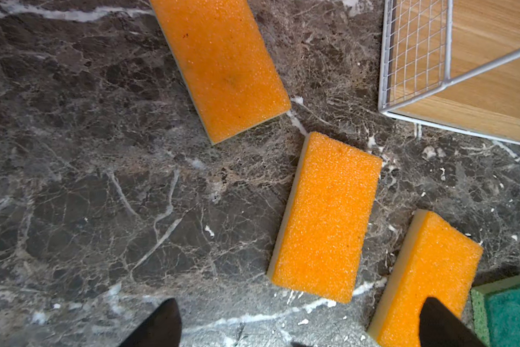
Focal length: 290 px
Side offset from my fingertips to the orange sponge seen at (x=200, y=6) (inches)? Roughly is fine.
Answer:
3 left
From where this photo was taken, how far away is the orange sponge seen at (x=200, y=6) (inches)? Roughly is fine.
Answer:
9
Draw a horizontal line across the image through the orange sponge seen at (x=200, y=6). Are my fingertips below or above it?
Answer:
below
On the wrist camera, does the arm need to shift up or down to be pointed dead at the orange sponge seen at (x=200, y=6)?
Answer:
up
